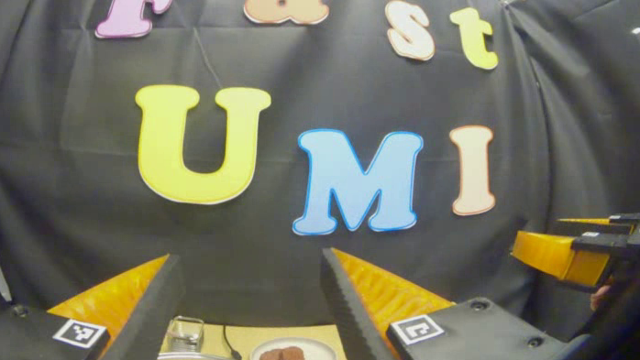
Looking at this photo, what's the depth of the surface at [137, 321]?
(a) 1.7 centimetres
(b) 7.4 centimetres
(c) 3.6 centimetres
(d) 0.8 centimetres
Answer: b
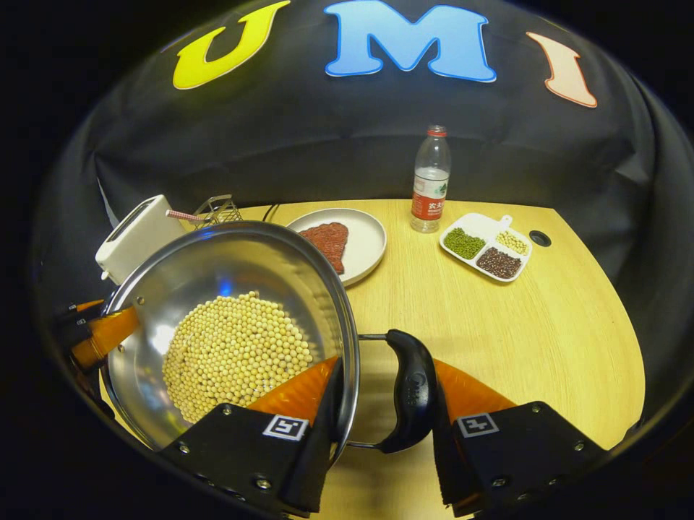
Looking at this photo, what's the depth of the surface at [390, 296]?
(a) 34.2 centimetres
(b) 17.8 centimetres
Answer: a
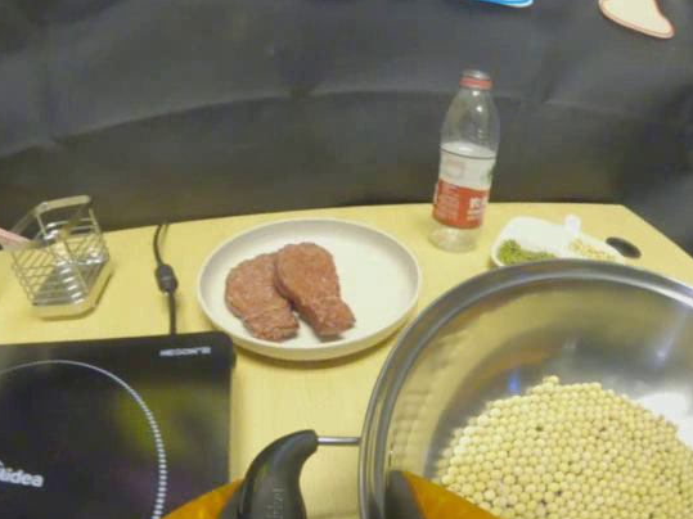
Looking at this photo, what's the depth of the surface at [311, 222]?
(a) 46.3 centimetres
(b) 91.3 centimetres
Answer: a
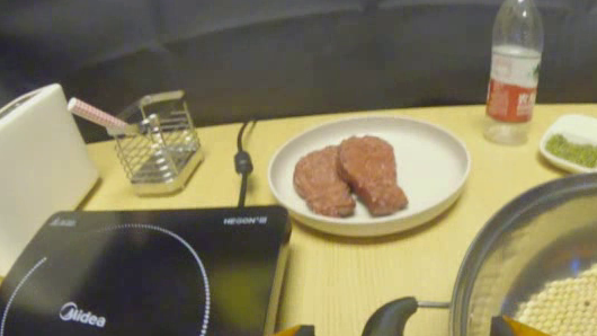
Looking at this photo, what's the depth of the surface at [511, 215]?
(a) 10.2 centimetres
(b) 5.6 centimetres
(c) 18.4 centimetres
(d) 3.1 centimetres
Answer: c
